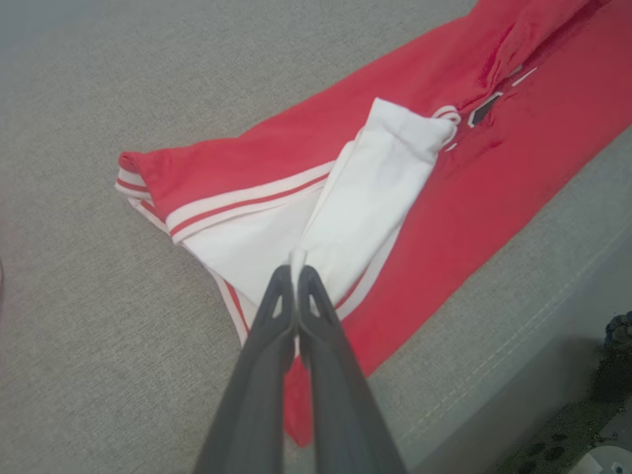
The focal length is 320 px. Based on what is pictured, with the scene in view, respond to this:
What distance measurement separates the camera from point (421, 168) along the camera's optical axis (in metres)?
0.164

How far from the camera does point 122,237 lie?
0.189 m

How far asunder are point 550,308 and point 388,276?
0.097 meters

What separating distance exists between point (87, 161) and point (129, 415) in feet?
0.540

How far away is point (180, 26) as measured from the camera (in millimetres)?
272

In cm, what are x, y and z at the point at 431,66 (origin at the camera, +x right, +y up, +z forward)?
(7.2, 10.6, 20.7)

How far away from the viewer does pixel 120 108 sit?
231 millimetres

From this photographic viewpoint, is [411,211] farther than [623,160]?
No

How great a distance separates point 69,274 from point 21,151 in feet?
0.373

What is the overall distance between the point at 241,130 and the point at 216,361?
148 millimetres

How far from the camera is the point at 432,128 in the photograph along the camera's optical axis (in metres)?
0.170

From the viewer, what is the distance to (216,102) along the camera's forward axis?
9.06 inches

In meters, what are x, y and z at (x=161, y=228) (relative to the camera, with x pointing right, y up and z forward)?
(-0.092, 0.005, 0.189)

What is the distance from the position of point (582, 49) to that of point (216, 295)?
1.032ft

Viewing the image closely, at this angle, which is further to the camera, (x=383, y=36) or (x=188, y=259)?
(x=383, y=36)

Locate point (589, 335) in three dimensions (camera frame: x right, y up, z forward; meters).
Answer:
(0.155, -0.056, 0.182)

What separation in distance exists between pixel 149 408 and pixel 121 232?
0.334ft

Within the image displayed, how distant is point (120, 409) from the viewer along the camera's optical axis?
15.5 cm

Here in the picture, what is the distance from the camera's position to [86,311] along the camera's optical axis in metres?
0.171

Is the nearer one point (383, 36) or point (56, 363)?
point (56, 363)

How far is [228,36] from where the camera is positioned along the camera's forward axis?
262 millimetres
